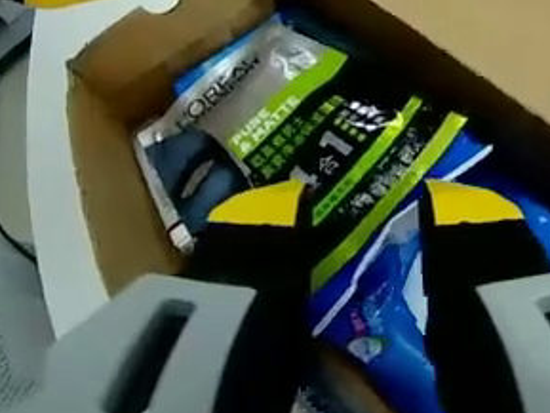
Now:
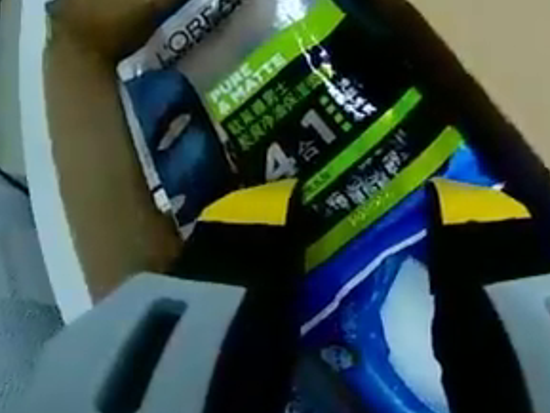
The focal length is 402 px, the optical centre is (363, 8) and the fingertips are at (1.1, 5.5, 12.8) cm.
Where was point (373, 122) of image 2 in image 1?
[386, 128]
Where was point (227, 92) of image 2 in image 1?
[248, 134]
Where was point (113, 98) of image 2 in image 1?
[133, 158]
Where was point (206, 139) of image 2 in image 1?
[230, 176]
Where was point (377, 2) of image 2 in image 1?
[375, 37]
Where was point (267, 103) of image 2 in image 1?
[286, 136]
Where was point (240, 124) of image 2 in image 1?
[262, 158]
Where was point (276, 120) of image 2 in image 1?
[296, 147]
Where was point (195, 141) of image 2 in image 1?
[218, 181]
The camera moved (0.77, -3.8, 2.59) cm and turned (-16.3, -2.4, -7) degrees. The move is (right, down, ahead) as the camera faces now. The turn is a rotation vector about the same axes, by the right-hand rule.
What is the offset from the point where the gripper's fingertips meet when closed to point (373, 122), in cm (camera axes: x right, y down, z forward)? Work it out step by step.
In image 1: (386, 128)
Lens distortion: small
With the camera's turn undone = (386, 128) rotated by (16.3, 2.4, 7) degrees = (394, 13)
Shift in y = 13 - 122 = -109 px
Pixels from centre = 13 - 8 = 5 px
Depth = (focal length * move down - pixels from centre * move ahead) / shift = (402 * (-3.8) - 5 * 2.59) / (-109) = (-1527.6 - 12.95) / (-109) = -1540.55 / (-109) = 14.1 cm
Right of the camera = (x - centre x) * depth / focal length = (373 - 363) * 14.1 / 402 = 0.4 cm
Down from the camera = (y - centre y) * depth / focal length = (122 - 8) * 14.1 / 402 = 4.0 cm
From the fingertips = (right, down, depth) - fingertips = (0.4, 4.0, 14.1) - (1.1, 5.5, 12.8) = (-0.7, -1.5, 1.3) cm
Would closing now pinch that exact spot? maybe
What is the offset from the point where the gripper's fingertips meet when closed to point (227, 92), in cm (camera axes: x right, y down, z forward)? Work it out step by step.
In image 1: (248, 134)
Lens distortion: significant, but it mostly cancels in the depth
With the camera's turn undone = (248, 134) rotated by (16.3, 2.4, 7) degrees = (263, 2)
Shift in y = 2 - 92 = -90 px
Pixels from centre = 2 - 8 = -6 px
Depth = (focal length * move down - pixels from centre * move ahead) / shift = (402 * (-3.8) - (-6) * 2.59) / (-90) = (-1527.6 - (-15.54)) / (-90) = -1512.06 / (-90) = 16.8 cm
Right of the camera ~ -6.0 cm
Down from the camera ~ 3.7 cm
From the fingertips = (right, down, depth) - fingertips = (-6.0, 3.7, 16.8) - (1.1, 5.5, 12.8) = (-7.1, -1.8, 4.0) cm
Would closing now pinch that exact spot? no
